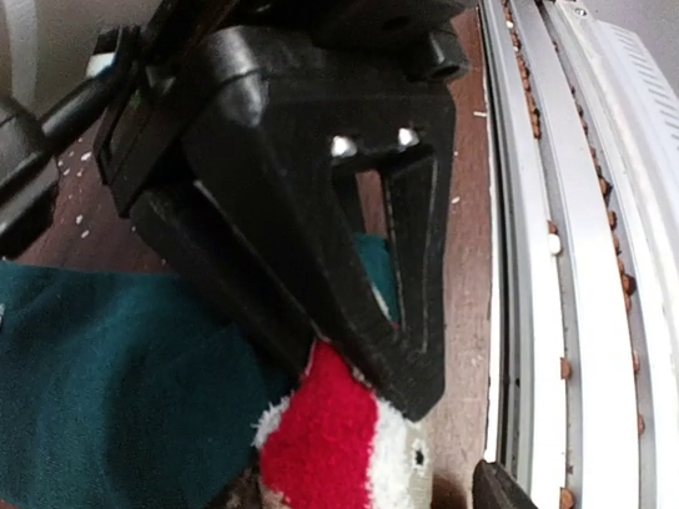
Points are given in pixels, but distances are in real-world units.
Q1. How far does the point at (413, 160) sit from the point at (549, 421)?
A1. ~8.7cm

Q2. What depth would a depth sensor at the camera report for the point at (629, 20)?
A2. ~25.9cm

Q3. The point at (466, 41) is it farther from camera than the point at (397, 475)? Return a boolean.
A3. True

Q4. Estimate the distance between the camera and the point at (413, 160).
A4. ~9.4cm

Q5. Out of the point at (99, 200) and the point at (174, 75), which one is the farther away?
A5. The point at (99, 200)

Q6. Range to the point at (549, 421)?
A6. ~10.9cm

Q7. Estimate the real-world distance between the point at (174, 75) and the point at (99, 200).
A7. ~11.6cm

